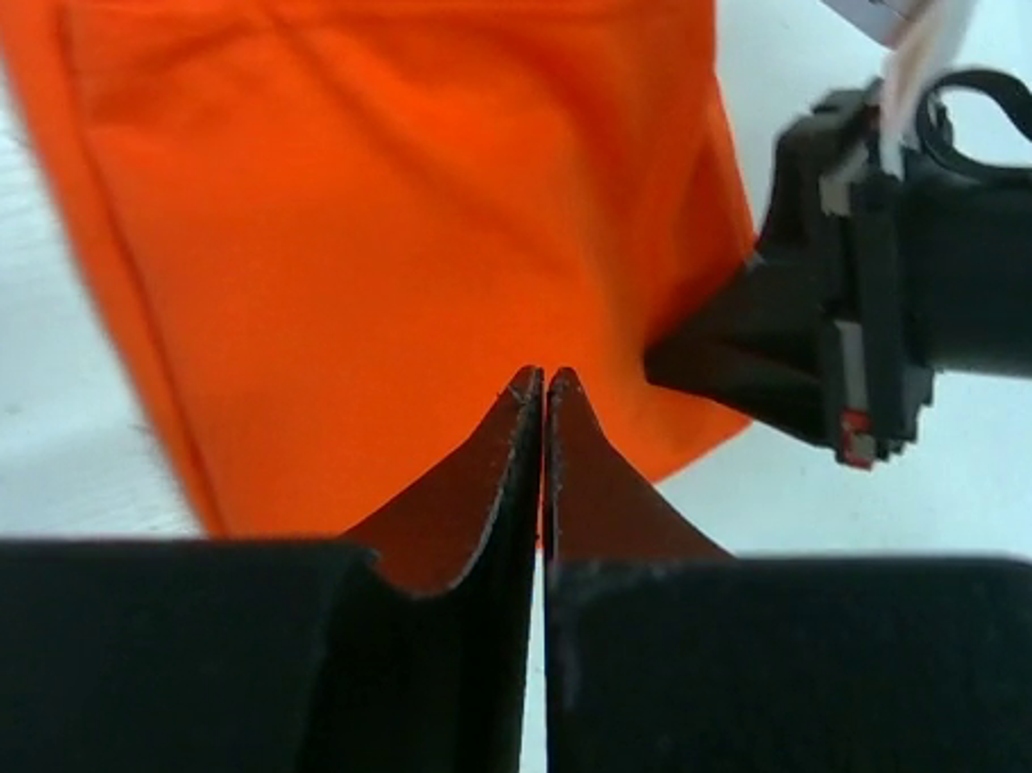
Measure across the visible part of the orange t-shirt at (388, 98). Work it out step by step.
True span ≈ 20.7 cm
Edges: (35, 140), (711, 61)
Span in pixels = √((711 - 35)² + (140 - 61)²) = 681 px
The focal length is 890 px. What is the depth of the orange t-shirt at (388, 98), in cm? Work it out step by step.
Distance = focal length · true span / span in pixels = 890 · 20.7 / 681 = 27.1 cm
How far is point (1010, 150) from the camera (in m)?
0.460
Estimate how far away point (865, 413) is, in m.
0.250
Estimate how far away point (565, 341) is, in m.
0.297
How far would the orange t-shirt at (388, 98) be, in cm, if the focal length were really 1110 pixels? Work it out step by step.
Distance = focal length · true span / span in pixels = 1110 · 20.7 / 681 = 33.7 cm
